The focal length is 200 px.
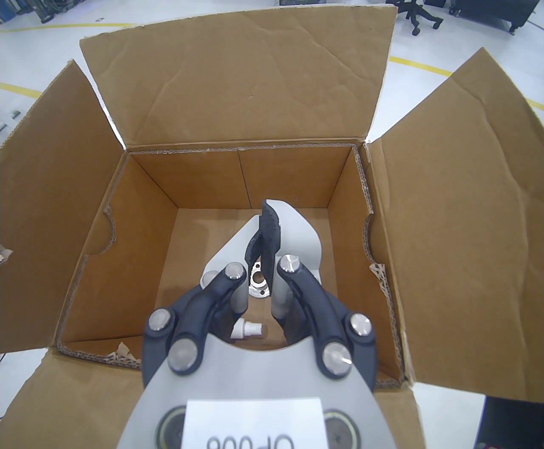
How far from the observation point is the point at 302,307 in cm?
7.8

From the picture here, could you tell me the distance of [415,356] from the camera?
14.0 cm

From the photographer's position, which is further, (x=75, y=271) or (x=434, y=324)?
(x=75, y=271)

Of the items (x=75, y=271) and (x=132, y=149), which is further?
(x=132, y=149)

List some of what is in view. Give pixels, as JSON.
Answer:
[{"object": "round metal flange", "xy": [256, 284]}]

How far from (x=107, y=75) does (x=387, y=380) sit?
38.1cm

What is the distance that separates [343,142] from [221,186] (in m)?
0.19

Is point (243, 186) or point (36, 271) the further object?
point (243, 186)

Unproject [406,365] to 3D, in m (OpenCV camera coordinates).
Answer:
(0.108, 0.110, 0.141)

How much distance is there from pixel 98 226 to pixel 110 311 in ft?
0.34

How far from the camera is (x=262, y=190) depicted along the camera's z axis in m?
0.33

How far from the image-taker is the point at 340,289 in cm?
30.0

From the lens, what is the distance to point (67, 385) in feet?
0.46

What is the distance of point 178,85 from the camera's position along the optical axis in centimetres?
21.1

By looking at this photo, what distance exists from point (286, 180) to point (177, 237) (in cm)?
22.4

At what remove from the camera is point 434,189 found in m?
0.15

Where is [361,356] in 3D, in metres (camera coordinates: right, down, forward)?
(0.031, 0.043, 0.061)

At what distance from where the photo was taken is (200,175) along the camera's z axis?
0.999 feet
